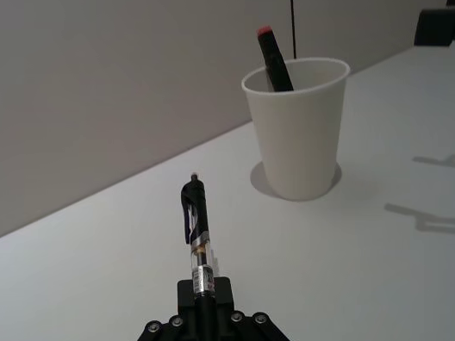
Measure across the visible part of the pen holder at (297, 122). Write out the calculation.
Physical span ≈ 12.7 cm
Edges: (291, 60), (325, 191)
Apparent span = √((325 − 291)² + (191 − 60)²) = 135 px
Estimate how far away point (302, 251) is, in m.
0.27
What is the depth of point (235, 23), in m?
0.42
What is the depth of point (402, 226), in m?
0.27
